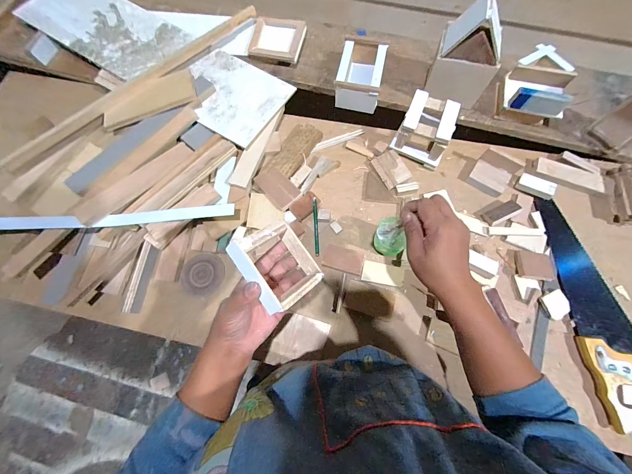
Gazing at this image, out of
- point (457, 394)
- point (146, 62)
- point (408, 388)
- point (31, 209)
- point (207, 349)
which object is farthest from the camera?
point (146, 62)

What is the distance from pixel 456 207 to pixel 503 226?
9.3 centimetres

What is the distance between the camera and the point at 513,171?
0.534m

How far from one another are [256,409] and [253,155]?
18.20 inches

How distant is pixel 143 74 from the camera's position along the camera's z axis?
58.7 centimetres

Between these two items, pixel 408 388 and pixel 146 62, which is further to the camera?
pixel 146 62

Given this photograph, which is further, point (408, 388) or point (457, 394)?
point (457, 394)

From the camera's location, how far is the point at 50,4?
2.157ft

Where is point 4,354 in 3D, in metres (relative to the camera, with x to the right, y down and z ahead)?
(-1.424, 0.538, 1.216)

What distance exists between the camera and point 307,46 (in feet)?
2.196

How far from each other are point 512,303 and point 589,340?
126 mm

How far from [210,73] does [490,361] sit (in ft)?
2.478

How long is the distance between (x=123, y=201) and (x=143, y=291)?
0.179 m

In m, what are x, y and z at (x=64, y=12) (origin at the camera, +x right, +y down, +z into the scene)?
(-0.618, -0.550, 0.651)

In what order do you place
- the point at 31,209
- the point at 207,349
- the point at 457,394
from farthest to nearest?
the point at 31,209 > the point at 457,394 > the point at 207,349

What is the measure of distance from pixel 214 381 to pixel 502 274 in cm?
51.9

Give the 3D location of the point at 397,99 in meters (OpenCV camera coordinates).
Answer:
(0.187, -0.316, 0.612)

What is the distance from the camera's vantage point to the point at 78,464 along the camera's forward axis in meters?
1.131

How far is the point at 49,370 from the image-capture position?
47.93 inches

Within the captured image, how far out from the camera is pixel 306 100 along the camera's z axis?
654 mm

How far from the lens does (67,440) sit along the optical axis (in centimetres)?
113.3

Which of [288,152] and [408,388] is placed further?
[288,152]

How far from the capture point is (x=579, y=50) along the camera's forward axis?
2.535ft
